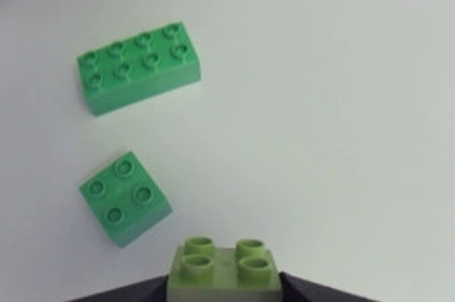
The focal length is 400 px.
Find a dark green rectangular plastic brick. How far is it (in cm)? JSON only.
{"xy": [143, 65], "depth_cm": 20.0}
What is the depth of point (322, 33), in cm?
23.0
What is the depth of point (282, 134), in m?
0.206
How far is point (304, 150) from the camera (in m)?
0.203
